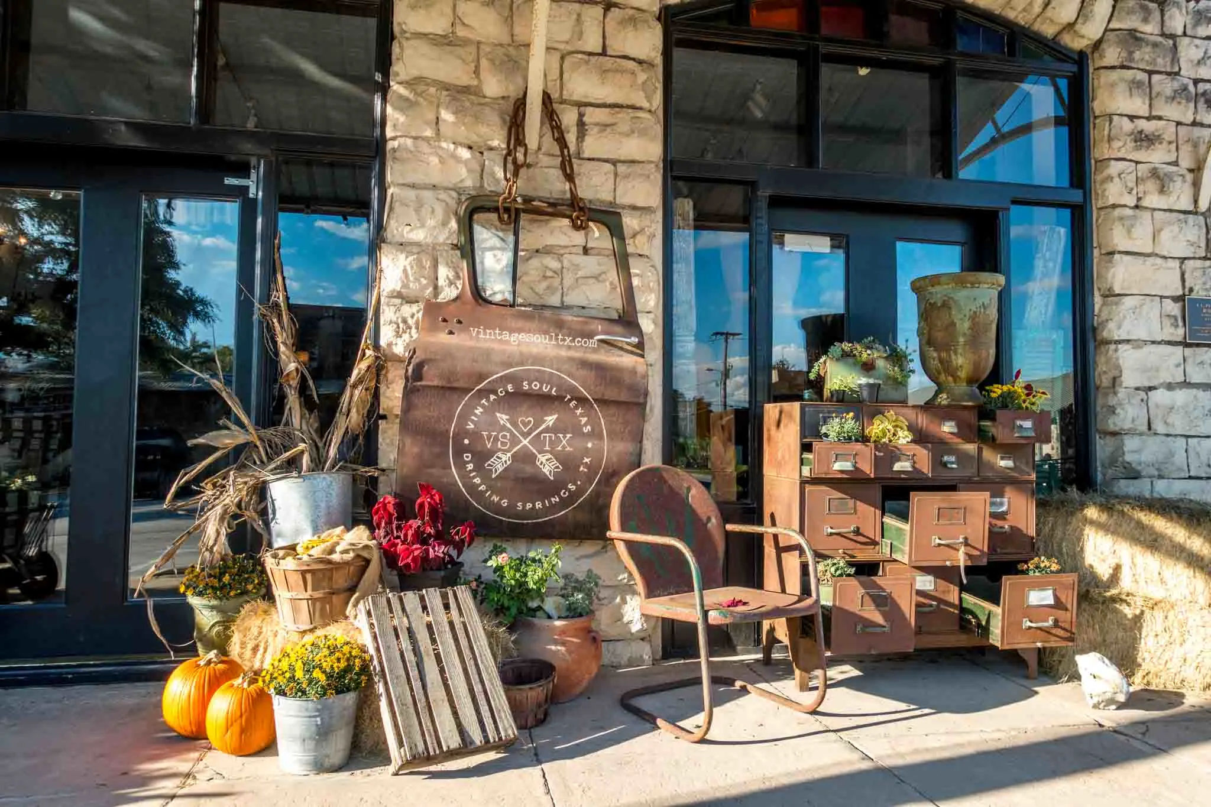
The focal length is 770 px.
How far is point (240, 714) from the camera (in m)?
2.719
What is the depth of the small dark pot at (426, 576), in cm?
307.8
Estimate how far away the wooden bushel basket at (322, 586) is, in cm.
284.6
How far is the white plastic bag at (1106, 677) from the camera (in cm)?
327.1
